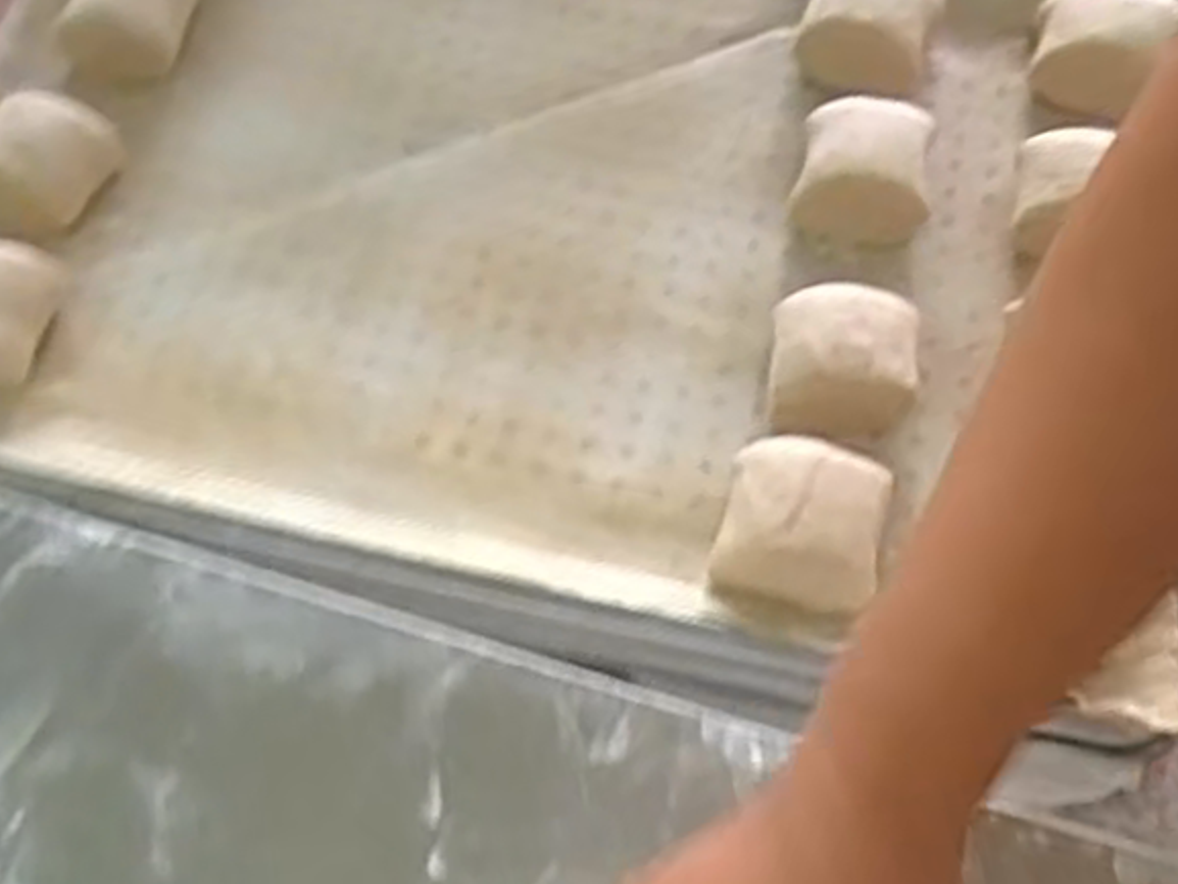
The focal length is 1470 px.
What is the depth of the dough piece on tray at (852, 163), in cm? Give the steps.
Opposite edges: (860, 96), (860, 247)
Actual span ≈ 7.0 cm
Apparent span = 247 - 96 = 151 px
Depth = focal length * actual span / apparent span = 1470 * 7.0 / 151 = 68.1 cm
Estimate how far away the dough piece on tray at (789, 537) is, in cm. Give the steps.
Opposite edges: (824, 440), (787, 608)
Actual span ≈ 6.9 cm
Apparent span = sqrt((824 - 787)^2 + (608 - 440)^2) = 172 px
Depth = focal length * actual span / apparent span = 1470 * 6.9 / 172 = 59.0 cm
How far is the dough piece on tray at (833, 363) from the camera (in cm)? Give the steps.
Opposite edges: (843, 282), (843, 443)
Actual span ≈ 6.9 cm
Apparent span = 443 - 282 = 161 px
Depth = focal length * actual span / apparent span = 1470 * 6.9 / 161 = 63.0 cm
